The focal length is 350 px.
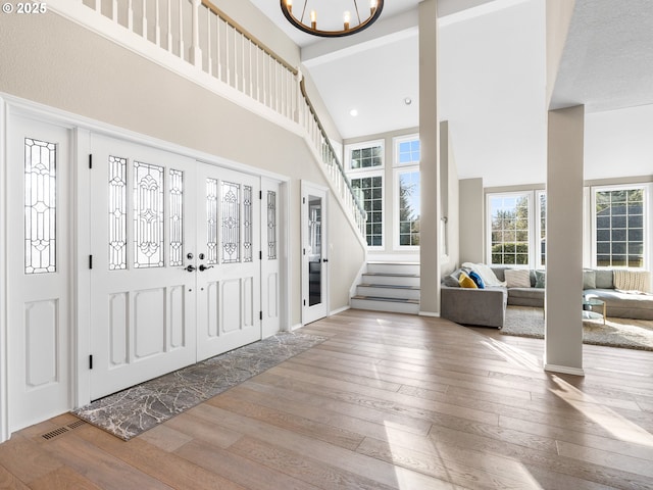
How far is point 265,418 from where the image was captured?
246 centimetres

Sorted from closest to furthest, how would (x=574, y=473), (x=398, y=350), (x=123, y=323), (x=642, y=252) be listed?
(x=574, y=473) → (x=123, y=323) → (x=398, y=350) → (x=642, y=252)

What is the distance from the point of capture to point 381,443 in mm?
2139

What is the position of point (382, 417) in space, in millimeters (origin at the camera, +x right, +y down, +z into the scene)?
(392, 1212, 2469)

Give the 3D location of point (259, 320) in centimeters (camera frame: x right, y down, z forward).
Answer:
(-85, 96, 446)

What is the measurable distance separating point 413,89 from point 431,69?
1598 mm

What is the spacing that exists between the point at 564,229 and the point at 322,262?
11.2 feet

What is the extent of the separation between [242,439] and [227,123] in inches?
123

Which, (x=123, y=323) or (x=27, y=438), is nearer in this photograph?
(x=27, y=438)

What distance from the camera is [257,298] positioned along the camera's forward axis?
4445 millimetres

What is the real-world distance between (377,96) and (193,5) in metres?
4.83

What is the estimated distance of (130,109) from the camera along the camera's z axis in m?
2.89

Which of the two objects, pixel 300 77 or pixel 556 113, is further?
pixel 300 77

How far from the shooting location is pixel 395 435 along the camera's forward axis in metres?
2.23

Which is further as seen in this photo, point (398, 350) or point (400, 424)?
point (398, 350)

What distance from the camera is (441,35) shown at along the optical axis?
5.98m

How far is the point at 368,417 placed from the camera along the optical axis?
2.47 metres

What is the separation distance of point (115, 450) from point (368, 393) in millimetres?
1781

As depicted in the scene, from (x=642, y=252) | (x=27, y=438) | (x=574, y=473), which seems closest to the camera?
(x=574, y=473)

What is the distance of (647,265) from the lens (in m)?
7.07

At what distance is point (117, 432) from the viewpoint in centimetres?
226

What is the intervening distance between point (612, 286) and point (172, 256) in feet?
26.4

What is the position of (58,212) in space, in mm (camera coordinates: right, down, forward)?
(-1929, -231, 2521)
